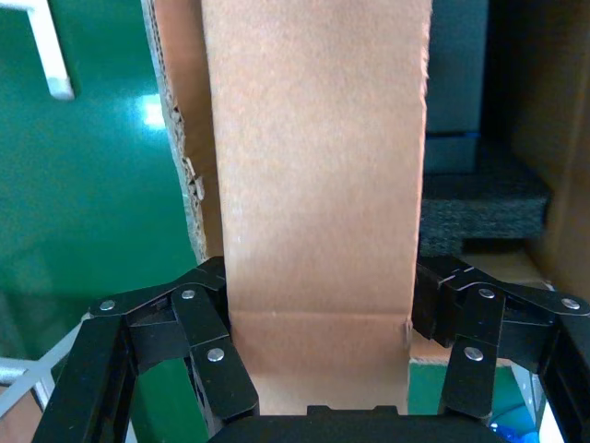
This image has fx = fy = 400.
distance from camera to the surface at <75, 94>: 102 cm
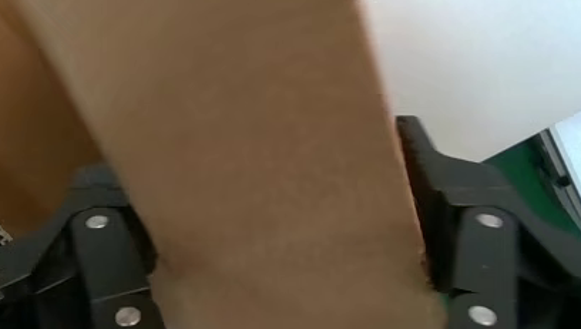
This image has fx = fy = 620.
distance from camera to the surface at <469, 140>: 39 cm
